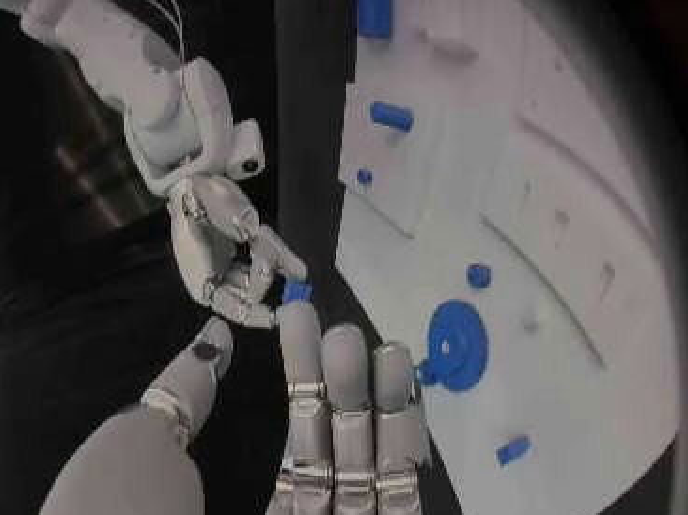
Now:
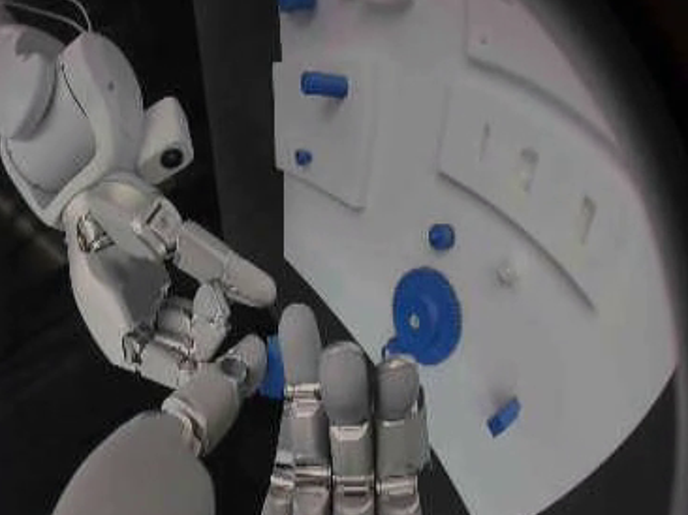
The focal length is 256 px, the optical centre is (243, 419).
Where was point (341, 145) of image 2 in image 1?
[399, 174]
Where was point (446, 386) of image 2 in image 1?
[465, 411]
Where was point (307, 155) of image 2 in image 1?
[368, 175]
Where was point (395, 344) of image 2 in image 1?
[426, 366]
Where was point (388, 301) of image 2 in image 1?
[424, 325]
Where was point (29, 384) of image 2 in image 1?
[72, 333]
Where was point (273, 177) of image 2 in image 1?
[334, 187]
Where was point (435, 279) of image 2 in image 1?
[468, 312]
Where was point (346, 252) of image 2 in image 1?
[393, 273]
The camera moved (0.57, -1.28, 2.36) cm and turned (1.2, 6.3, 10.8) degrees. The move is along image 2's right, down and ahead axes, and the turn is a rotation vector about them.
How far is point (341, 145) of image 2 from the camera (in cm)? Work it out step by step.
In image 1: (399, 174)
Lens distortion: too large to triangulate
Depth ≈ 15.8 cm
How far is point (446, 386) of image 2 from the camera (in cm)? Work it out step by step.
In image 1: (465, 411)
Lens distortion: too large to triangulate
Depth ≈ 16.2 cm
